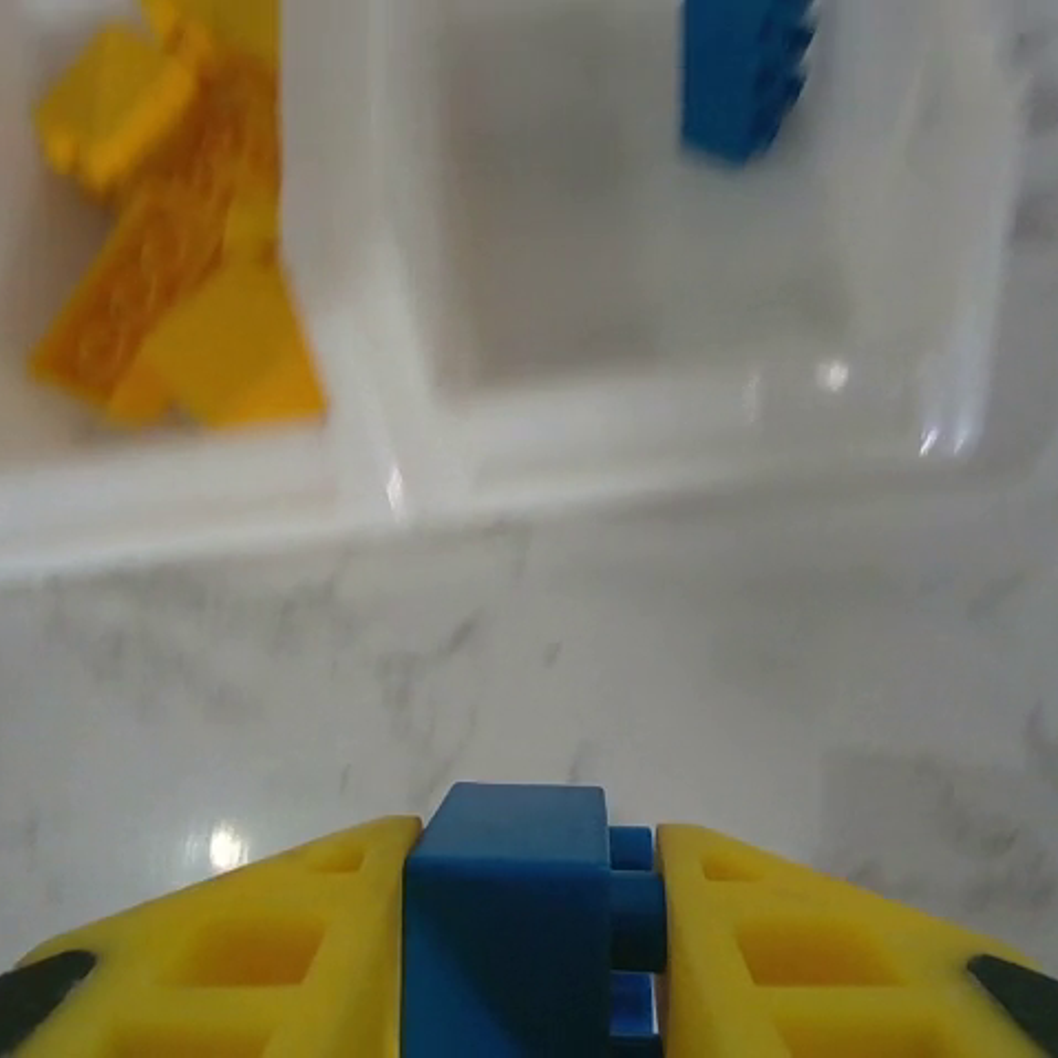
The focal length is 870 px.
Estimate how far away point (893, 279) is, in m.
0.18
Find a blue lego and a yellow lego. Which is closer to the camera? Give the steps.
Blue lego: pixel (743, 43), depth ≈ 20.3 cm
Yellow lego: pixel (129, 91), depth ≈ 24.2 cm
Compare the depths: 20.3 < 24.2
Answer: blue lego
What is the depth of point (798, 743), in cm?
19.5
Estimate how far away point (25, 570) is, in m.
0.21
